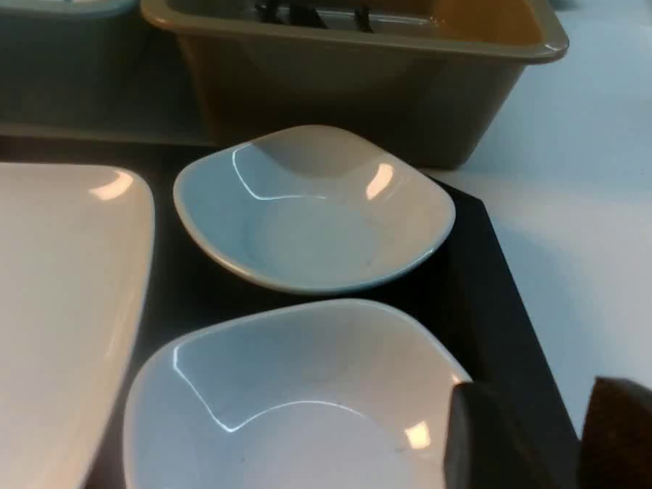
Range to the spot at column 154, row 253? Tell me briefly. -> 0.331 meters or so.
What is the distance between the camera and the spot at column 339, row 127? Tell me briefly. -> About 0.403 meters from the camera.
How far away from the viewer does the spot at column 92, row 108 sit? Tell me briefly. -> It's about 0.410 meters away.
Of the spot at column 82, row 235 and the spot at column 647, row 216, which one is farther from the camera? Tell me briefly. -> The spot at column 647, row 216.
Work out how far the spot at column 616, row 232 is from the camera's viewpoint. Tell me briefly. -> Maybe 0.394 meters.
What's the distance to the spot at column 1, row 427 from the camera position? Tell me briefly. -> Maybe 0.246 meters.
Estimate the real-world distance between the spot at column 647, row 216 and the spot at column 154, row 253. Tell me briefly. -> Just about 0.292 meters.
